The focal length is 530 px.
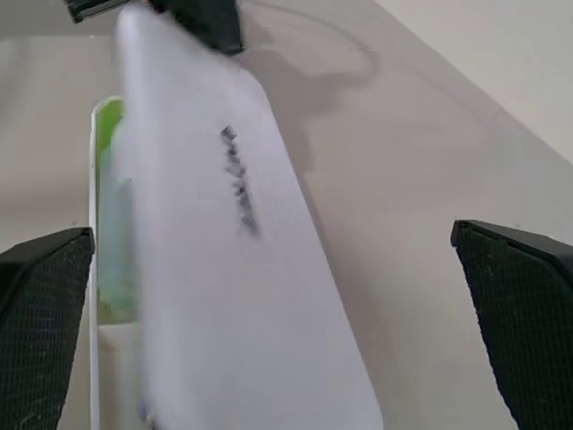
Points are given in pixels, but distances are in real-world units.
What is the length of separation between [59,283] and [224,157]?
13.4 centimetres

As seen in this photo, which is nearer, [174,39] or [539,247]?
[539,247]

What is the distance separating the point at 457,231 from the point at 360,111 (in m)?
0.228

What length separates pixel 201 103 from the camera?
22.8 cm

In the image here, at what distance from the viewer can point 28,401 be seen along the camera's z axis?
6.8 cm

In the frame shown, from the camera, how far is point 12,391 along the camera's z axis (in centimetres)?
6.4

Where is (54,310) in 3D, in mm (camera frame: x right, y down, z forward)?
(-36, 15, 79)

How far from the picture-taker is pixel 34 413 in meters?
0.069

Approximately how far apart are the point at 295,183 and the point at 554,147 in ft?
0.640

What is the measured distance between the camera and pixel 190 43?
253 millimetres

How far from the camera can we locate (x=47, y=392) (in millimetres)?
75

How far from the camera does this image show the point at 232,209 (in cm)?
19.3

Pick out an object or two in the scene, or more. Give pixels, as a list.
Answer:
- lid [240, 267]

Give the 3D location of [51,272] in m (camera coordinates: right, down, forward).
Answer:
(-0.036, 0.009, 0.079)

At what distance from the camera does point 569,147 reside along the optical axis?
0.338m

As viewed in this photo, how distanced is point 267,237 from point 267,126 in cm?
7.0

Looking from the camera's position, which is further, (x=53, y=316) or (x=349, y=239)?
(x=349, y=239)

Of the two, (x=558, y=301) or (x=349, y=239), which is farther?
(x=349, y=239)
